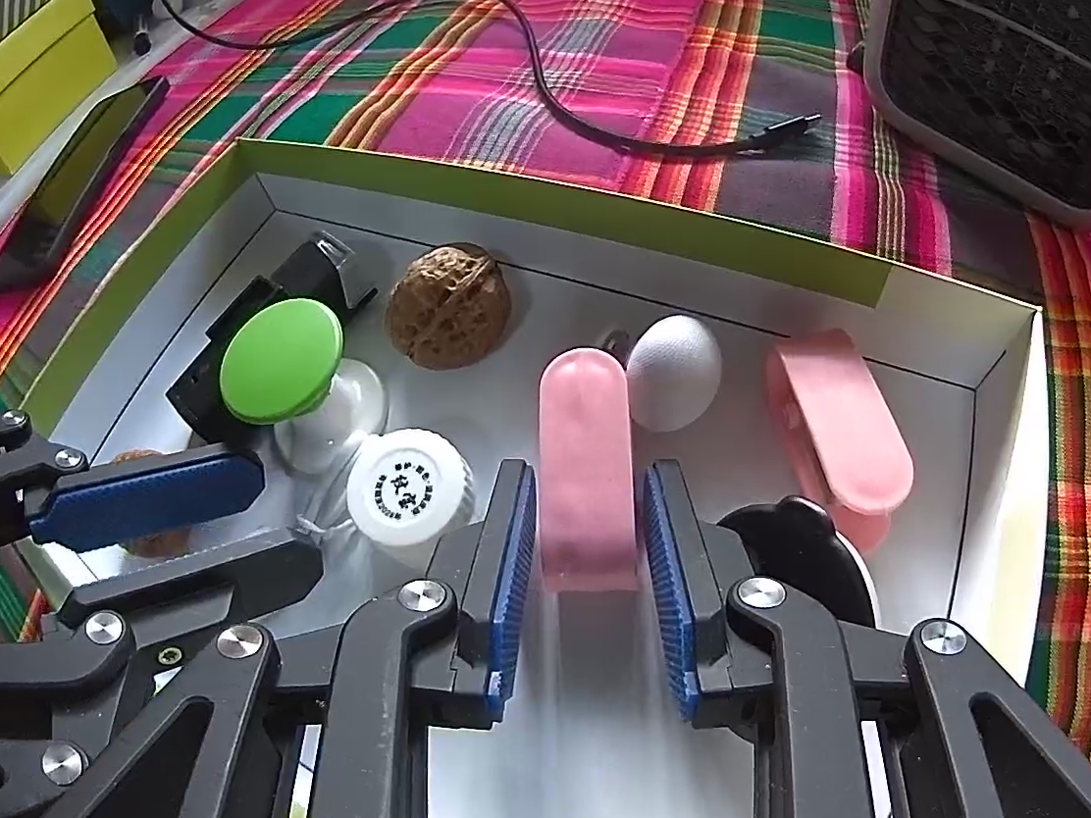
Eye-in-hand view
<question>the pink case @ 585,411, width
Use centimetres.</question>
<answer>1.7 cm</answer>
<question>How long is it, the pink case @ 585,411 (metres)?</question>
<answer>0.047 m</answer>
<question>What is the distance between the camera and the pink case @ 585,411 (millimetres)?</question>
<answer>115 mm</answer>
